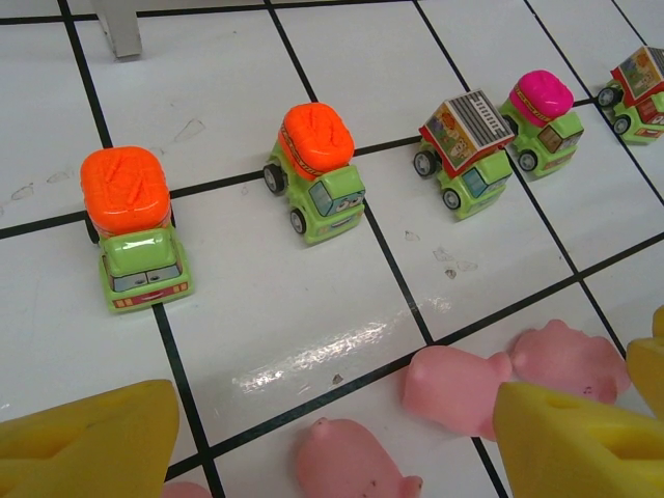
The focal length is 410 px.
<question>If the gripper's shell got scuffed by the box-back truck located at [467, 145], which side, left or right in the camera's view, would the scuff least likely be on?
A) left B) right</question>
<answer>A</answer>
<question>Which side of the box-back truck located at [467, 145], right or left, should a spoon go if it must sit between the box-back truck located at [467, 145] and the orange-top truck located at [316, 171] in the picture?
A) right B) left</question>
<answer>B</answer>
<question>Turned a quarter turn counterclockwise, would the magenta-top truck located at [542, 114] sit above the orange-top truck located at [316, 171] in the picture?
A) yes B) no</question>
<answer>A</answer>
<question>If you push the magenta-top truck located at [542, 114] sideways from its left side, as seen from the camera, does it move toward the gripper or away from the gripper?
A) toward the gripper B) away from the gripper</question>
<answer>B</answer>
